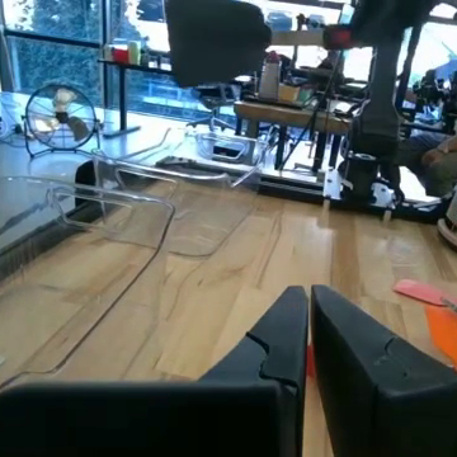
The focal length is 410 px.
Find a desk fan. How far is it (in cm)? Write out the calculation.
Position in the image: (61, 122)
Endpoints: (25, 122), (95, 116)
Size in pixels = sqrt((95 - 25)^2 + (122 - 116)^2) = 70 px
Actual size ≈ 65.9 cm
Distance from the camera = focal length * actual size / size in pixels = 410 * 65.9 / 70 = 386.0 cm
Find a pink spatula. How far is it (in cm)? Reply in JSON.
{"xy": [419, 291], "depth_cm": 49.4}
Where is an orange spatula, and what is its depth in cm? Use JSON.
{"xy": [451, 337], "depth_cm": 36.3}
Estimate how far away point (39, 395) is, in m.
0.035
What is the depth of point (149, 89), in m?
4.511
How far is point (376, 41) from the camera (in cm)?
45.6
